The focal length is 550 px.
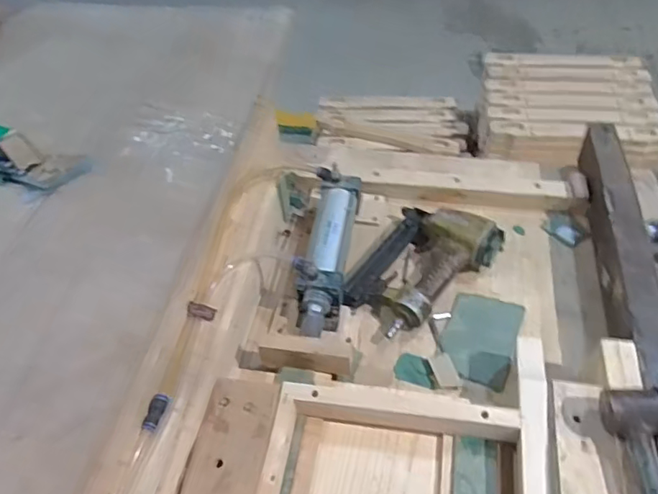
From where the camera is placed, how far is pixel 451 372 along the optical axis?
0.71 metres

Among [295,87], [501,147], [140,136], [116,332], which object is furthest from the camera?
[295,87]

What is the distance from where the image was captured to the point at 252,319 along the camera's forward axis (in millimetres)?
783

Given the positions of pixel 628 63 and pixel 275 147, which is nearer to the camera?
pixel 275 147

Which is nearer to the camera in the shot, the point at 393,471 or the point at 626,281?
the point at 393,471

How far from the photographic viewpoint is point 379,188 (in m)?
0.92

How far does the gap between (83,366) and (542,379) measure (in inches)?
19.77

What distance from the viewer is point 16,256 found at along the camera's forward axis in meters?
0.70

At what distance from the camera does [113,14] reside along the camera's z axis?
102.3 centimetres

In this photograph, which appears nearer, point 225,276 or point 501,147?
point 225,276

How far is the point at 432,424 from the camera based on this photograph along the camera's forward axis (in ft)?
1.99

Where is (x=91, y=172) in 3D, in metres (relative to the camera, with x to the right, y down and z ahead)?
(-0.336, -0.105, 0.777)

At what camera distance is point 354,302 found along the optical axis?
2.549 ft

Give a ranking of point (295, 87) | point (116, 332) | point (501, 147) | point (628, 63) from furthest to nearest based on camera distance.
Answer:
1. point (295, 87)
2. point (628, 63)
3. point (501, 147)
4. point (116, 332)

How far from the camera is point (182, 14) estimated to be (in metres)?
1.05

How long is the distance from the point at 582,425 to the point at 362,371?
26.7cm

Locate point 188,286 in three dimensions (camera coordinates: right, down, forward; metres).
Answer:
(-0.174, 0.049, 0.678)

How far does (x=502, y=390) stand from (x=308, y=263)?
0.30 meters

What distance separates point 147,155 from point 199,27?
38.2cm

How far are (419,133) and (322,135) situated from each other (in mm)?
330

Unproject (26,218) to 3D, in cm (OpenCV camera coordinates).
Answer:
(-40.7, -3.8, 73.7)

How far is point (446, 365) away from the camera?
0.72 m

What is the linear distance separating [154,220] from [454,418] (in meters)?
0.44
